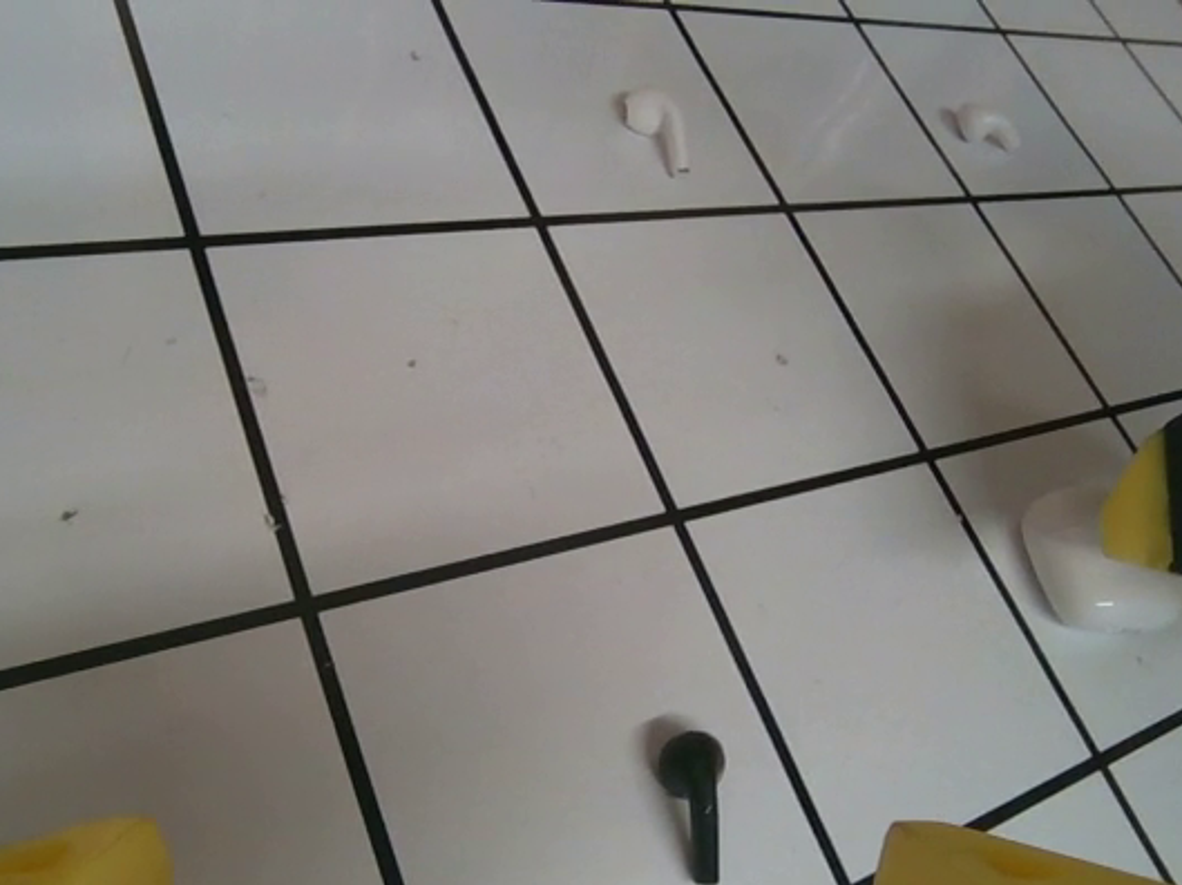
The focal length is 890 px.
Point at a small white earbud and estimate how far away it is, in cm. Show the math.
Pixel: (651, 112)
Edge pixels: (629, 91), (687, 154)
Size in pixels = √((687 − 629)² + (154 − 91)²) = 86 px
Actual size ≈ 3.0 cm
Depth = focal length × actual size ÷ size in pixels = 890 × 3.0 ÷ 86 = 31.0 cm
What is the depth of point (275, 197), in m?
0.23
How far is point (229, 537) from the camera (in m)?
0.19
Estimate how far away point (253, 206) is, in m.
0.23
